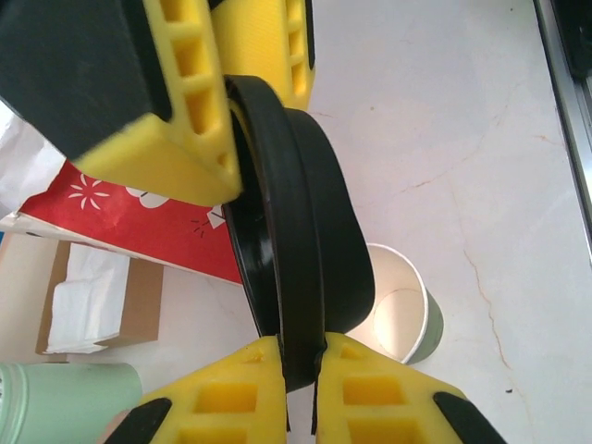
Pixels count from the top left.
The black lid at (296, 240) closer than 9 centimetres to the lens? Yes
